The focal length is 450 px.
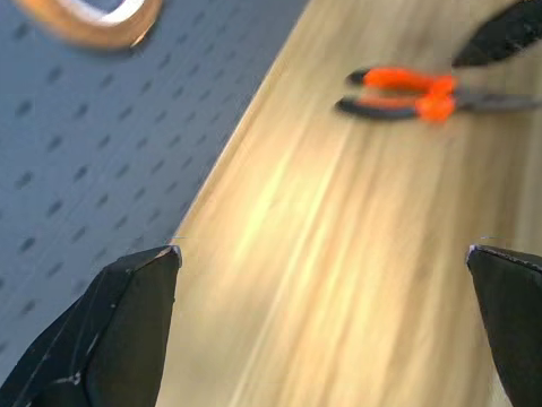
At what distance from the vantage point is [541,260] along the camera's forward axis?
0.274 feet

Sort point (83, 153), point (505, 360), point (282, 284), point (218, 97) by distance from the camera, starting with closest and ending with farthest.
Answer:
1. point (505, 360)
2. point (83, 153)
3. point (282, 284)
4. point (218, 97)

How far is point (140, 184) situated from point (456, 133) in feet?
0.789

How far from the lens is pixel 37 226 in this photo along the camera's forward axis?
23.7 cm

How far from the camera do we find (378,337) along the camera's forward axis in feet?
0.880

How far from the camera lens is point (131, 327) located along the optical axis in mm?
76

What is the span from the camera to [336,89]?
0.402 meters

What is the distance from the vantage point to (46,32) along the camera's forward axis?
0.216 meters

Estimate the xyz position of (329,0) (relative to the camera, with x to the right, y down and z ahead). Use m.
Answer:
(0.063, -0.216, 0.482)

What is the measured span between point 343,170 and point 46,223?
0.687 feet

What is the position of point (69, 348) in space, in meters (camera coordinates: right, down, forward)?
(-0.029, 0.021, 0.065)

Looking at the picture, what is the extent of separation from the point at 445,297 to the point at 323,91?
215 mm

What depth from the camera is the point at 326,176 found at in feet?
1.144

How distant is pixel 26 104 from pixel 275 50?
0.884 feet

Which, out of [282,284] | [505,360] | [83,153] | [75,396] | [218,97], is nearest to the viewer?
[75,396]

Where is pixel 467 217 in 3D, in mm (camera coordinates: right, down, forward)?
(137, 10, 306)

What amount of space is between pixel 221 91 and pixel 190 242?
0.408ft

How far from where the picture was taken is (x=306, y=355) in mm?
270

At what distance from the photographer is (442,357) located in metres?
0.257

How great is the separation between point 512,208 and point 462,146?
6.4 centimetres

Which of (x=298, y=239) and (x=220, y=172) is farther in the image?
(x=220, y=172)

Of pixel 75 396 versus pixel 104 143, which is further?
pixel 104 143
